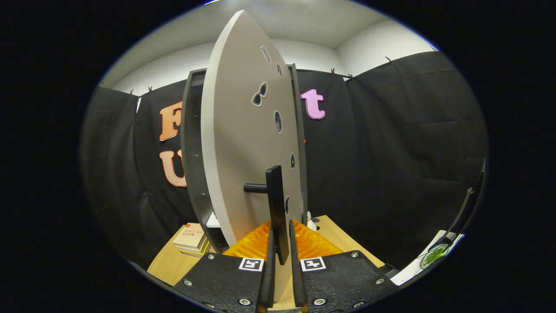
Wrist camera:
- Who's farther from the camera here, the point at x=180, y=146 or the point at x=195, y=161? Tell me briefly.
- The point at x=180, y=146 is the farther one.
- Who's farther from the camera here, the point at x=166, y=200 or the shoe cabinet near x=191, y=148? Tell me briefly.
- The point at x=166, y=200 is the farther one.
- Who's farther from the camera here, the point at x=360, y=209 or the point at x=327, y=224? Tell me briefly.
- The point at x=360, y=209 is the farther one.
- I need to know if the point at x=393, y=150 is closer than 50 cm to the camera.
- no
